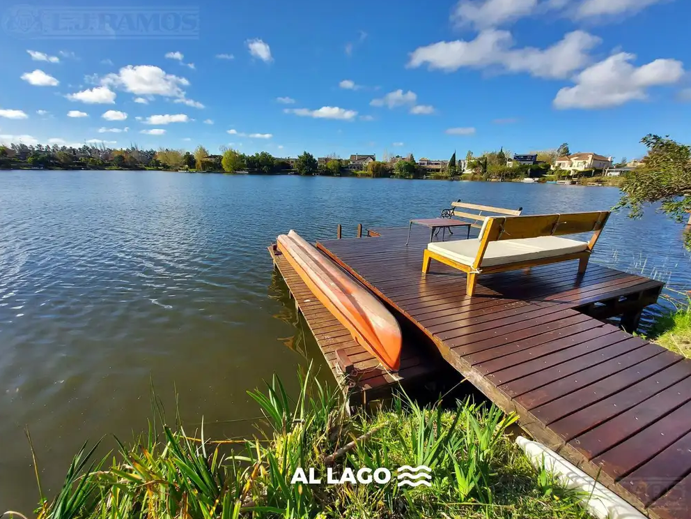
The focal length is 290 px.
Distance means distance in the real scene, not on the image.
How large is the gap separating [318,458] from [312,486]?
17 centimetres

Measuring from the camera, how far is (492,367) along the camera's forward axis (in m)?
2.98

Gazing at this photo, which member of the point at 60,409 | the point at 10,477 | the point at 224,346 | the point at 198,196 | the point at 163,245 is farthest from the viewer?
the point at 198,196

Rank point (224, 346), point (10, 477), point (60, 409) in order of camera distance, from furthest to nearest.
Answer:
point (224, 346) → point (60, 409) → point (10, 477)

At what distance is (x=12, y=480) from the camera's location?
116 inches

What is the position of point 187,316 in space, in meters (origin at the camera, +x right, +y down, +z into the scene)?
(-3.26, 1.17, 6.02)

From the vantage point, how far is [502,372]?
292 centimetres

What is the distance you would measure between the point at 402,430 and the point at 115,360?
15.4 ft

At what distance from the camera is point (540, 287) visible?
16.5 ft

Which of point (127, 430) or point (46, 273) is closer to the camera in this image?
point (127, 430)

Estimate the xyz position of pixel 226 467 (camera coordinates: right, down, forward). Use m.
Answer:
(-0.82, 1.43, 2.02)

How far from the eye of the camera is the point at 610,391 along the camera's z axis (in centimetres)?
267

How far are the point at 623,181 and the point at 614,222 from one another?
53.1 ft

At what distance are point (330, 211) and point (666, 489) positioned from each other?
1887 cm

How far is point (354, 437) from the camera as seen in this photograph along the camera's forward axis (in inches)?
85.1

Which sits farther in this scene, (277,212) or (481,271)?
(277,212)

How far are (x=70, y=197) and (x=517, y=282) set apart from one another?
28.6 m

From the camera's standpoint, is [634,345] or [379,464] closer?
[379,464]

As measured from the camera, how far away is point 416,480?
1837mm

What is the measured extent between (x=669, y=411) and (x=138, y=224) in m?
17.1

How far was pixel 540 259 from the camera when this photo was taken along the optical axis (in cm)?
483

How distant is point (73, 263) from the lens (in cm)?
856

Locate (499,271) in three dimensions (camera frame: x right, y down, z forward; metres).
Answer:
(2.35, 0.17, 4.50)
